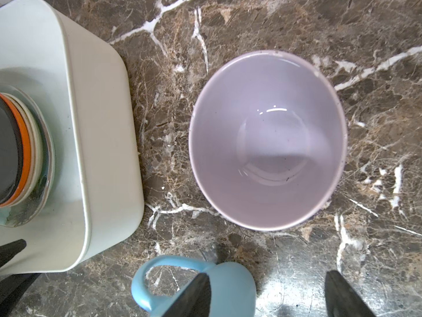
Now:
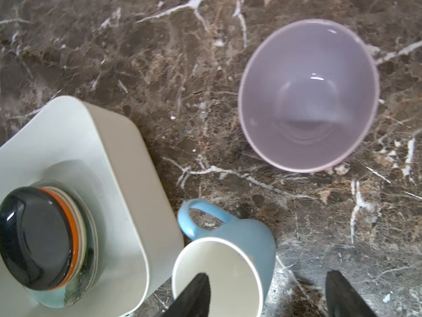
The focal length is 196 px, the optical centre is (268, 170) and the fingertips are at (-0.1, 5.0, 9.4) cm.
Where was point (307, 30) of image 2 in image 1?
[256, 63]
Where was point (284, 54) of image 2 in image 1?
[237, 89]
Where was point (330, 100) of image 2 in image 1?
[299, 132]
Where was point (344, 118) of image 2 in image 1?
[316, 150]
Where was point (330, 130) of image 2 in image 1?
[303, 168]
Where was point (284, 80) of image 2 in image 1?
[243, 115]
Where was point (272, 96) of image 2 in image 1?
[232, 135]
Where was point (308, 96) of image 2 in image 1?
[274, 129]
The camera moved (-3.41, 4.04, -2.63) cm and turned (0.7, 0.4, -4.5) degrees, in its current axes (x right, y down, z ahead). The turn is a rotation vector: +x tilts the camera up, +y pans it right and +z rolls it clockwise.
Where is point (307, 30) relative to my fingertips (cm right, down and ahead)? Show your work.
Same point in image 1: (256, 63)
Lens distortion: small
Without the rotation = (256, 63) rotated by (-0.7, -0.4, 4.5) degrees = (263, 65)
Disparity in x = 263 − 307 = -44 px
Pixels from centre = 263 − 268 = -5 px
Depth = (focal length × move right − pixels from centre × move ahead) / disparity = (196 × (-3.41) − (-5) × (-2.63)) / (-44) = (-668.36 − 13.15) / (-44) = -681.51 / (-44) = 15.5 cm
Right of the camera ≈ 3.1 cm
Down from the camera ≈ -10.4 cm
From the fingertips = (right, down, depth) − fingertips = (3.1, -10.4, 15.5) − (-0.1, 5.0, 9.4) = (3.2, -15.4, 6.1) cm
Between the fingers? no
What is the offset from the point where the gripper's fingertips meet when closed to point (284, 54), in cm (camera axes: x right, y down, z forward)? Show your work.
Same point in image 1: (237, 89)
Lens distortion: small
Without the rotation = (237, 89) rotated by (-0.7, -0.4, 4.5) degrees = (242, 89)
Disparity in x = 242 − 284 = -42 px
Pixels from centre = 242 − 268 = -26 px
Depth = (focal length × move right − pixels from centre × move ahead) / disparity = (196 × (-3.41) − (-26) × (-2.63)) / (-42) = (-668.36 − 68.38) / (-42) = -736.74 / (-42) = 17.5 cm
Right of the camera ≈ 1.4 cm
Down from the camera ≈ -9.7 cm
From the fingertips = (right, down, depth) − fingertips = (1.4, -9.7, 17.5) − (-0.1, 5.0, 9.4) = (1.5, -14.7, 8.1) cm
Between the fingers? no
